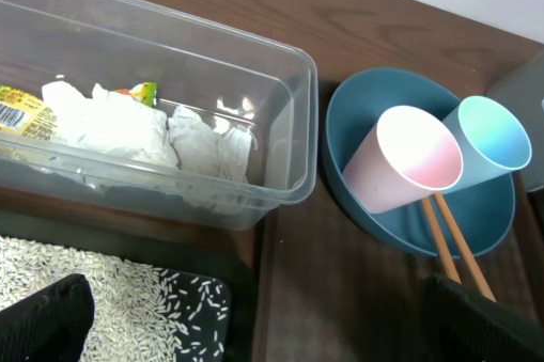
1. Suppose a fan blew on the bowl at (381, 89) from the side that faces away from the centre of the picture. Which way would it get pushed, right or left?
left
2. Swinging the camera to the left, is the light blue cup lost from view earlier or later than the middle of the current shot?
earlier
